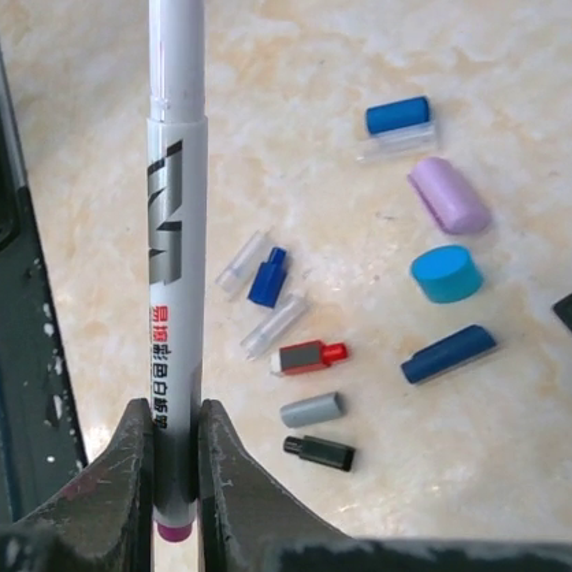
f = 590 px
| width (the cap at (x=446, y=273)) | 2.4 cm. |
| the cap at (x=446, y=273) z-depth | 25.8 cm. |
